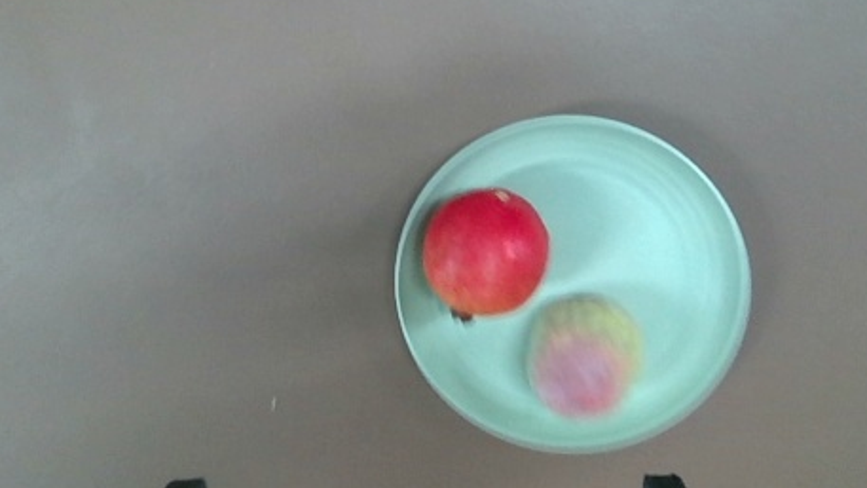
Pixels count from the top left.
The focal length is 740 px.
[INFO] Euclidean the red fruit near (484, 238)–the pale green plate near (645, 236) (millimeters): 119
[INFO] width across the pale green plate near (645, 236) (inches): 9.1
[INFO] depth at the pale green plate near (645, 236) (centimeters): 48.1
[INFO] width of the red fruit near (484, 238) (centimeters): 7.5
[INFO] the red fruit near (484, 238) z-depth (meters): 0.427
